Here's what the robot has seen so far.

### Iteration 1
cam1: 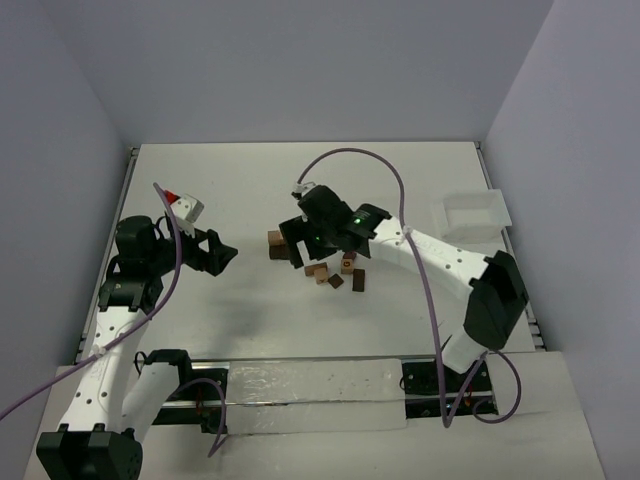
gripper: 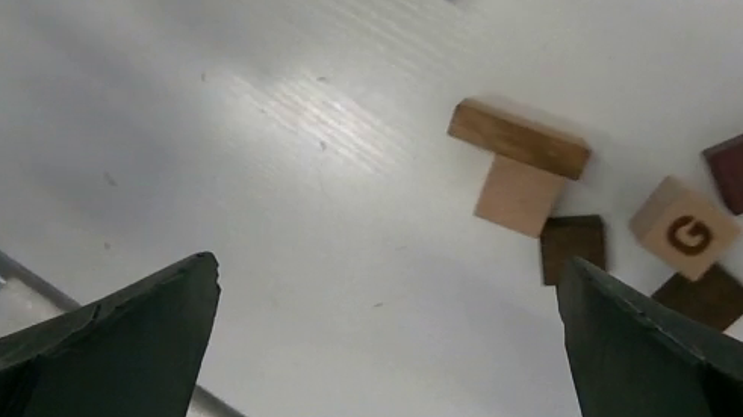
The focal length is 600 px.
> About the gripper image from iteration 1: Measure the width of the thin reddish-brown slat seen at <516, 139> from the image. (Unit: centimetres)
About 1.8 centimeters.

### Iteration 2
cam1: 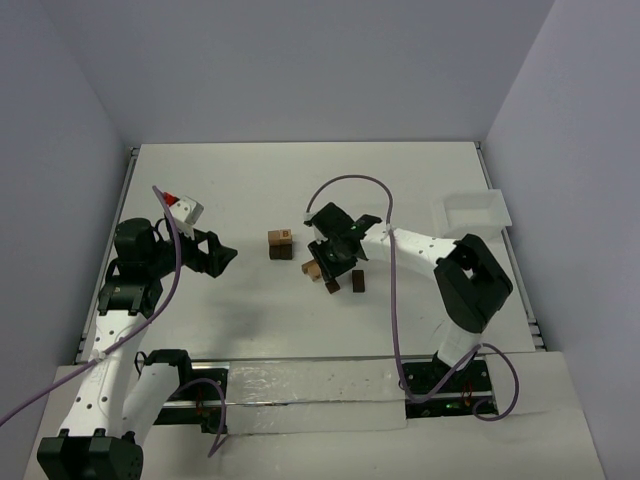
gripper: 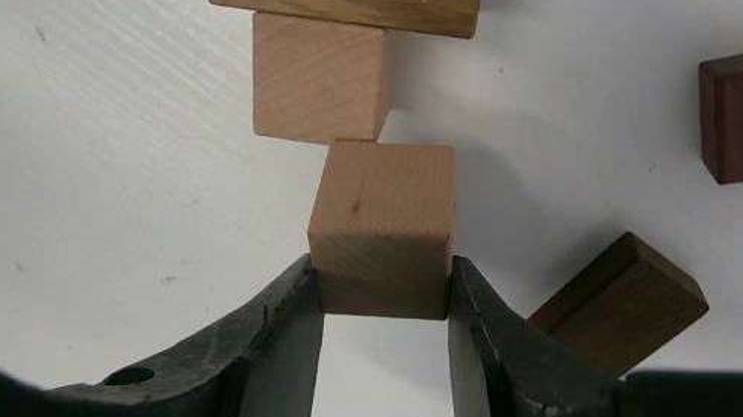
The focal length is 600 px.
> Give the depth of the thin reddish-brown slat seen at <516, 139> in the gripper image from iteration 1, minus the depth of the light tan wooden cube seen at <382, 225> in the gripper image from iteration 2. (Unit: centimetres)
12.6 centimeters.
